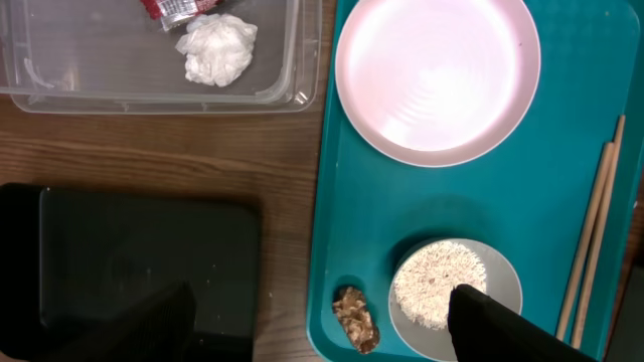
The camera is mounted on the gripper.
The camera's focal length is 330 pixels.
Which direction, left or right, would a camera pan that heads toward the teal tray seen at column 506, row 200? right
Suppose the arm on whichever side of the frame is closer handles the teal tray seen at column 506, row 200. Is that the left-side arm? no
